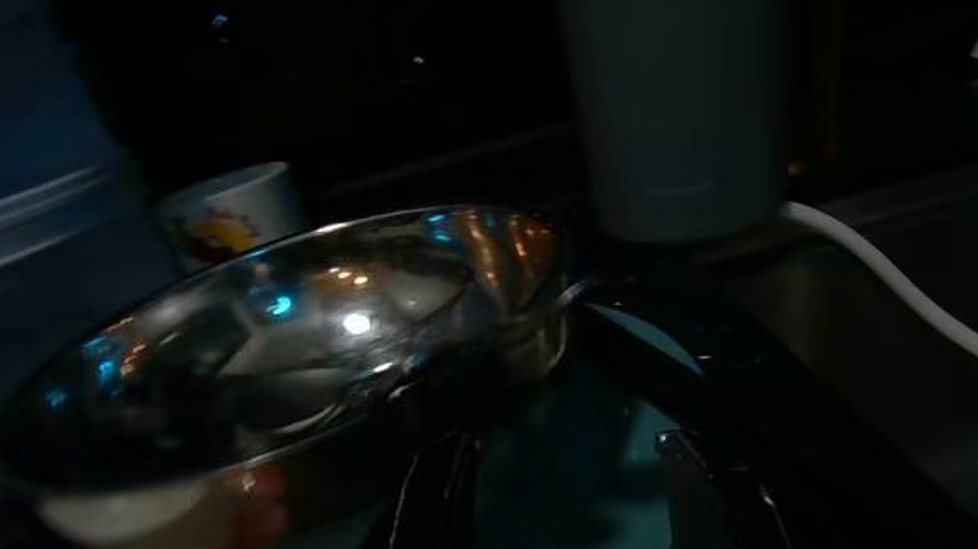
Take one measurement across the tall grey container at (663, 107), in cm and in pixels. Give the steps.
Physical span ~ 11.8 cm
Endpoints: (577, 107), (787, 107)
Span in the image = 787 - 577 = 210 px
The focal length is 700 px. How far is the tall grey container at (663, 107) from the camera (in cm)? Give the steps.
Depth = focal length * physical span / span in the image = 700 * 11.8 / 210 = 39.3 cm
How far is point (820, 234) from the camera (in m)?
0.435
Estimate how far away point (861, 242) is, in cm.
42.7
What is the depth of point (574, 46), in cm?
38.5
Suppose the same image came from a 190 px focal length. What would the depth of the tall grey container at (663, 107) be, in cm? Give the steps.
Depth = focal length * physical span / span in the image = 190 * 11.8 / 210 = 10.7 cm
